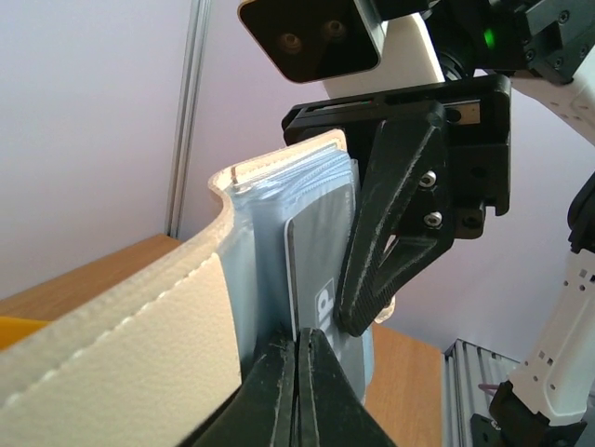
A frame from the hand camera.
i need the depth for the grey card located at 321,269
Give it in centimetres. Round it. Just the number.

10

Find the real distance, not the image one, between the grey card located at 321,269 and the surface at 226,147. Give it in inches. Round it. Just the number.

31

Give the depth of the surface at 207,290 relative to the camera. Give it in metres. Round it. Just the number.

0.07

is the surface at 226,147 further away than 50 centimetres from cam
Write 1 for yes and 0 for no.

1

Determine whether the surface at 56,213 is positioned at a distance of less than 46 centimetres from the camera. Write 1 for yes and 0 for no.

0

